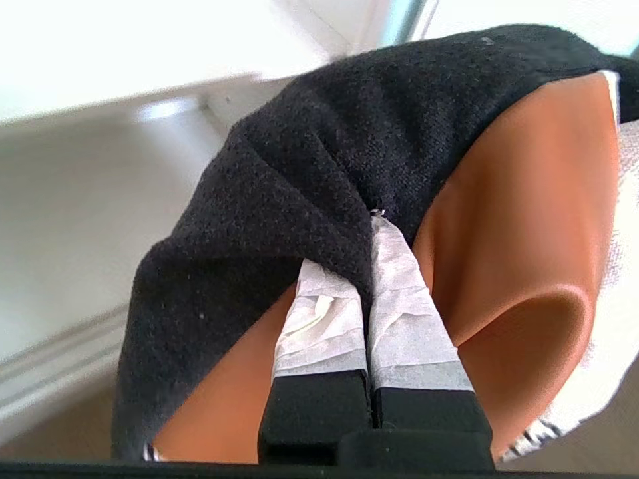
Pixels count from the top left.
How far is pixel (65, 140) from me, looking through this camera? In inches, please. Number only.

37

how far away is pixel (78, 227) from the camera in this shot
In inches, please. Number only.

34

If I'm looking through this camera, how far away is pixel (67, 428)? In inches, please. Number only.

28

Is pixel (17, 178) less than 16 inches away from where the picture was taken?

No

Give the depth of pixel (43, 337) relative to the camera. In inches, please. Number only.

29

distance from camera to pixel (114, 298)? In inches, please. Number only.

32

